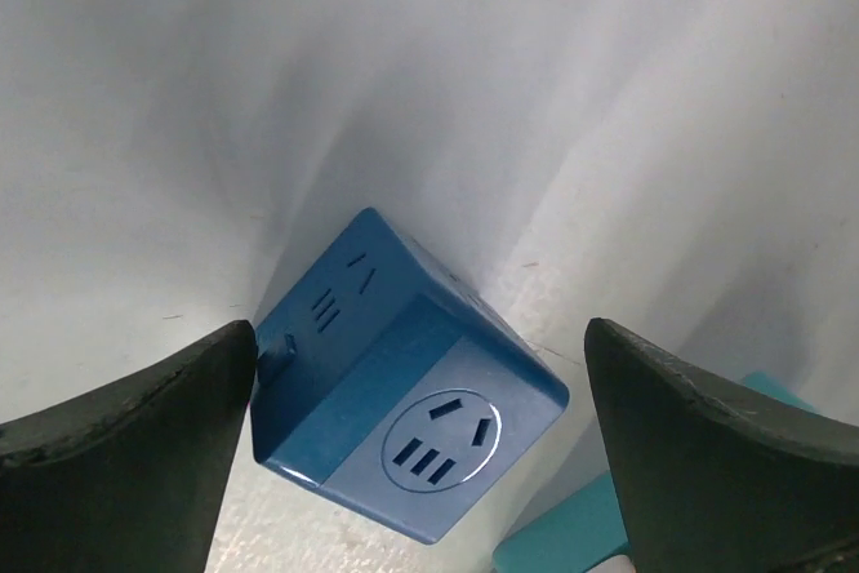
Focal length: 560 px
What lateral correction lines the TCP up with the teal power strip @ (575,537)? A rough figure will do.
right 0.07 m
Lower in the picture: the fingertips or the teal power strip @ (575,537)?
the teal power strip @ (575,537)
